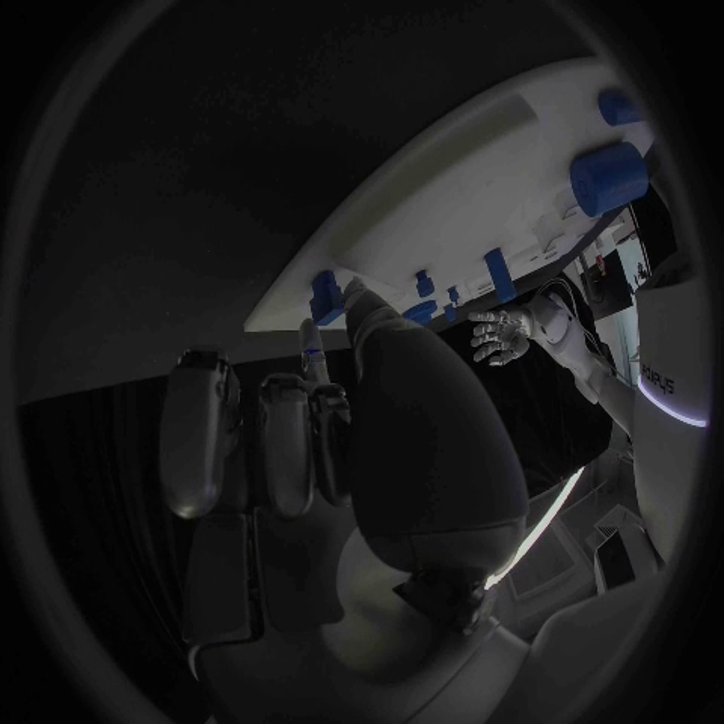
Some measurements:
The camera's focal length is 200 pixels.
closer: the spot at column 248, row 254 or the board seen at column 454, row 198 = The board seen at column 454, row 198
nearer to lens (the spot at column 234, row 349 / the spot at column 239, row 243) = The spot at column 239, row 243
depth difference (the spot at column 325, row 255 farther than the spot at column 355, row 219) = 2.3cm
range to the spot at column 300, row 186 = 7.6cm
